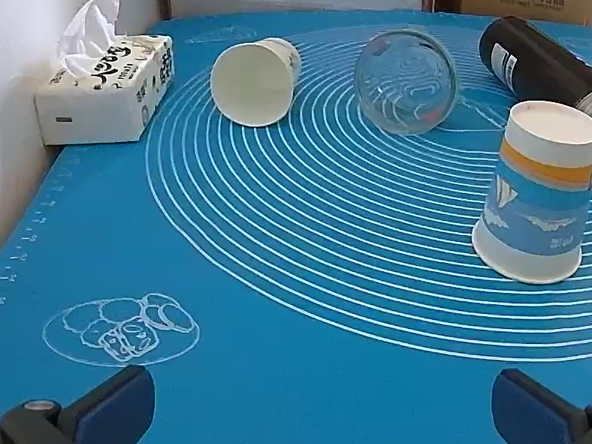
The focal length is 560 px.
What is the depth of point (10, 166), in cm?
37.1
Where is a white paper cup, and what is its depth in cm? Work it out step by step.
Pixel: (252, 77)
Opposite edges: (210, 82), (295, 82)
Span in pixels = 295 - 210 = 85 px
Physical span: about 6.7 cm
Distance from the camera = focal length * physical span / span in pixels = 560 * 6.7 / 85 = 44.1 cm
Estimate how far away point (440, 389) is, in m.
0.25
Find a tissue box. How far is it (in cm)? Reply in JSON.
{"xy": [110, 104], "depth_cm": 40.8}
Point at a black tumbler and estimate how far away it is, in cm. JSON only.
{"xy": [536, 67], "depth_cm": 44.3}
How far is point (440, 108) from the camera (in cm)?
42.2
